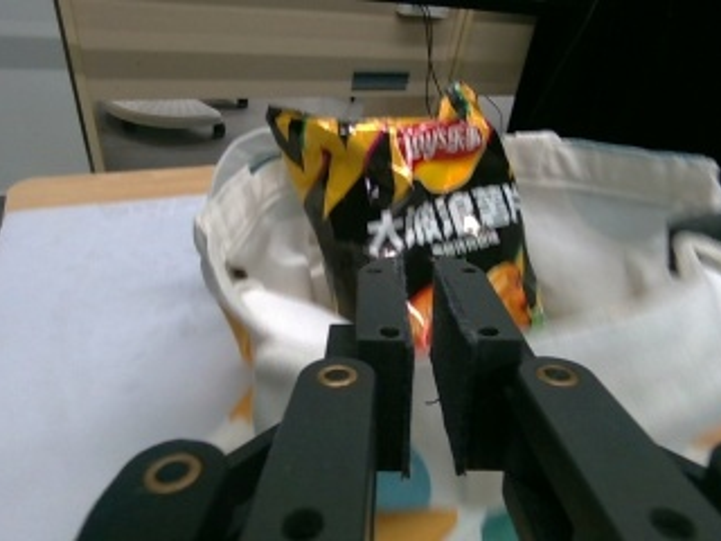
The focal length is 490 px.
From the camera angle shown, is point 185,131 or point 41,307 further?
point 185,131

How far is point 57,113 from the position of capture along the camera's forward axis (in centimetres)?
128.5

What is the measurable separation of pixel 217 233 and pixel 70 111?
4.298ft

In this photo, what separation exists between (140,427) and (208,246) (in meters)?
0.117

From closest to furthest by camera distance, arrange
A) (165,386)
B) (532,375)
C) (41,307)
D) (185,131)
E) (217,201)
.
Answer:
(532,375)
(217,201)
(165,386)
(41,307)
(185,131)

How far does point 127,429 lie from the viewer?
0.902 ft

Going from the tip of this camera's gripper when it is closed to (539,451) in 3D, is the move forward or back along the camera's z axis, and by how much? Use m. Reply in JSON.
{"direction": "back", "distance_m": 0.051}

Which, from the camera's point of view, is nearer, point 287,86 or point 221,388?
point 221,388

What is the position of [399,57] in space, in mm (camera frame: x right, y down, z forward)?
(131, -706, 1615)

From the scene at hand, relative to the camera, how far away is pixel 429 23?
1.586 meters

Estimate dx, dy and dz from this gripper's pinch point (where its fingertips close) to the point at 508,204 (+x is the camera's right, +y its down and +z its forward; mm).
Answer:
(78, -48, 180)

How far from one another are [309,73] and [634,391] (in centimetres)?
154.0

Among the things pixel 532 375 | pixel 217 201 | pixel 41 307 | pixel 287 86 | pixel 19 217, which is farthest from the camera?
pixel 287 86

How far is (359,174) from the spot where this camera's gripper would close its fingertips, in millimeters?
168

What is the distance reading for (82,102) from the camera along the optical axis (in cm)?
130.6

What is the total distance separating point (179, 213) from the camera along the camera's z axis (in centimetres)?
45.1

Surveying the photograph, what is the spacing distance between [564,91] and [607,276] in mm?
1406

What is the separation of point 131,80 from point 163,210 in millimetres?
1099

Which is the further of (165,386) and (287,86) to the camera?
(287,86)

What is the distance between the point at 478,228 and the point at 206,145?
1811 mm

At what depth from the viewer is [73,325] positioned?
1.074 ft

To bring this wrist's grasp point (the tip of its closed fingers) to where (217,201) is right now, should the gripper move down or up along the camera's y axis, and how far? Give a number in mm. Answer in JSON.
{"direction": "up", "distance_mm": 46}

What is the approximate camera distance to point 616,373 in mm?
168

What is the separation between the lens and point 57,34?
1186 millimetres

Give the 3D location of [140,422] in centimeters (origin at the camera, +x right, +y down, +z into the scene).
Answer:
(-12.5, 8.7, 27.9)

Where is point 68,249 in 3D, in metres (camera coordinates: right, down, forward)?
(-0.231, -0.017, 0.388)

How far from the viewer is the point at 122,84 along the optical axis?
134.0cm
